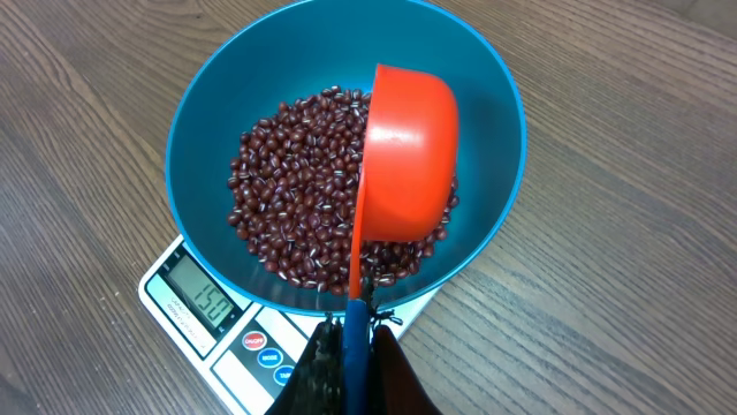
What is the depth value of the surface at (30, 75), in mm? 349 millimetres.
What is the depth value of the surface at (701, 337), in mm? 219 millimetres.
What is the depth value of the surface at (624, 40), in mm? 297 millimetres.
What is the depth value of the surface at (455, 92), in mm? 213 millimetres.
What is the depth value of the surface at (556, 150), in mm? 270 millimetres.
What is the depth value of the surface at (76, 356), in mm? 253 millimetres.
